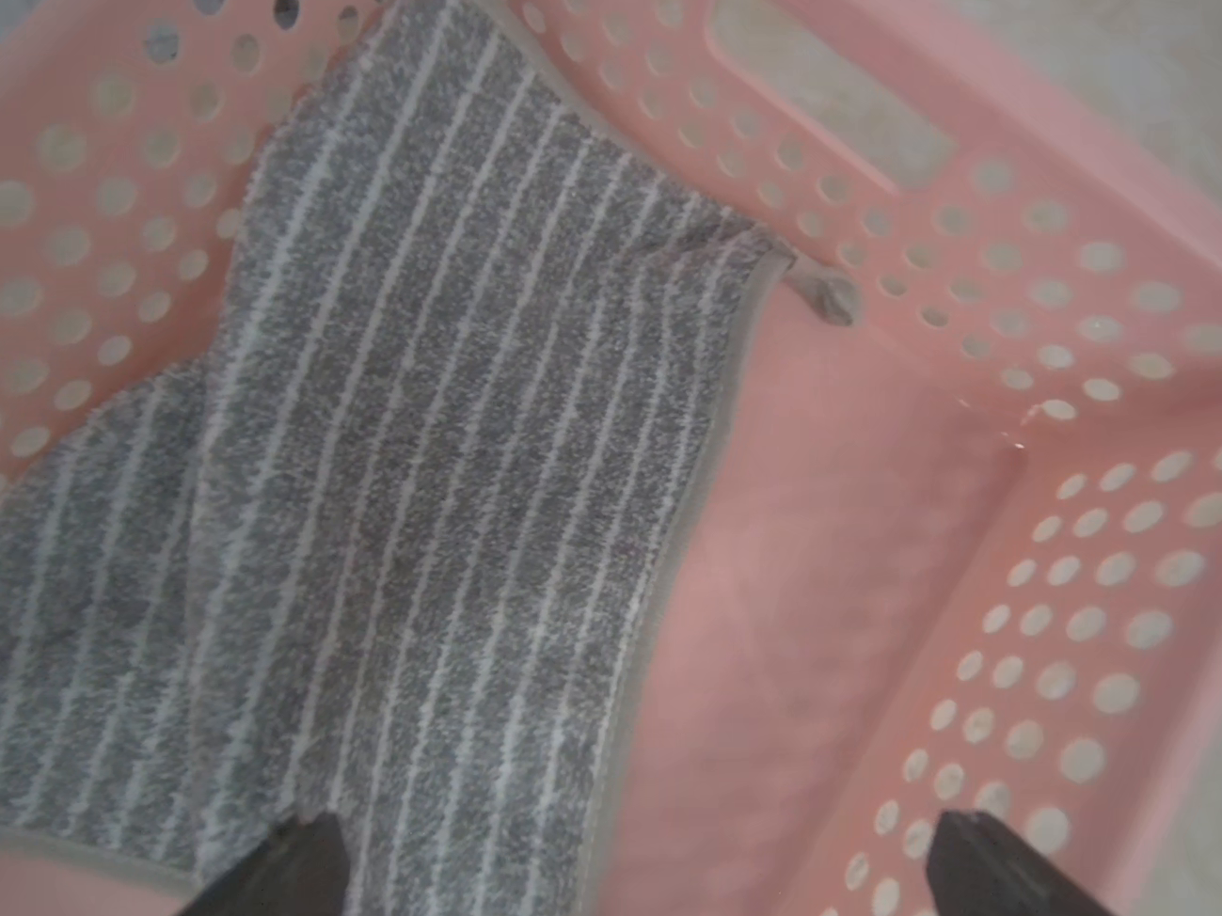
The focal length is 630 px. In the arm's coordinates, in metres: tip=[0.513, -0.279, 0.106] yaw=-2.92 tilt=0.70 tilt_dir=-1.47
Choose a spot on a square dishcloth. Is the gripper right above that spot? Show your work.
Square dishcloth: pixel (398, 460)
Where the gripper would land: (580, 720)
Error right in the image ≈ -0.050 m
Error up in the image ≈ 0.065 m
Image right, in the arm's axes = (cos(yaw), sin(yaw)) = (cos(-2.92), sin(-2.92)) = (-0.976, -0.220)
Image up, in the arm's axes = (-sin(yaw), cos(yaw)) = (0.220, -0.976)
Move = error right × image right + error up × image up = -0.050 × (-0.976, -0.220) + 0.065 × (0.220, -0.976) = (0.063, -0.052) m
Target = tip + move = (0.513, -0.279) + (0.063, -0.052) = (0.576, -0.331) m
Length of the move = √(0.063² + (-0.052)²) = 0.082 m
Lined up (within 0.02 m)? 0.082 ≥ 0.02, so no
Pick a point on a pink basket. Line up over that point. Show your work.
Pink basket: pixel (821, 512)
Where the gripper would land: (580, 720)
Error right in the image ≈ 0.071 m
Error up in the image ≈ 0.053 m
Image right, in the arm's axes = (cos(yaw), sin(yaw)) = (cos(-2.92), sin(-2.92)) = (-0.976, -0.220)
Image up, in the arm's axes = (-sin(yaw), cos(yaw)) = (0.220, -0.976)
Move = error right × image right + error up × image up = 0.071 × (-0.976, -0.220) + 0.053 × (0.220, -0.976) = (-0.058, -0.067) m
Target = tip + move = (0.513, -0.279) + (-0.058, -0.067) = (0.455, -0.346) m
Length of the move = √((-0.058)² + (-0.067)²) = 0.089 m
Lined up before the move (within 0.02 m)? 0.089 ≥ 0.02, so no
